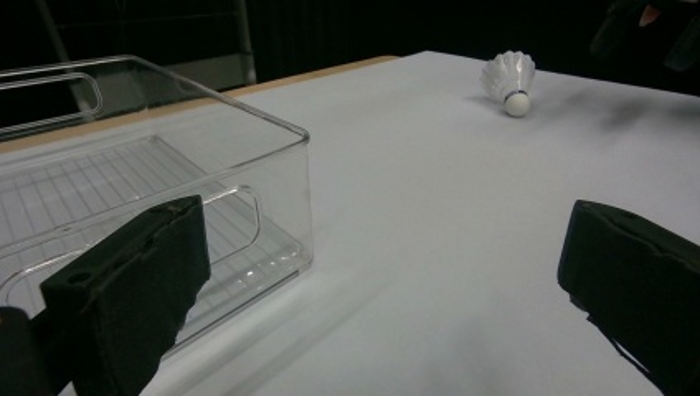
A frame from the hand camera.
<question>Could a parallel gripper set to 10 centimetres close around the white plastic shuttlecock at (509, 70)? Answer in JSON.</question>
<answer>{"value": true}</answer>
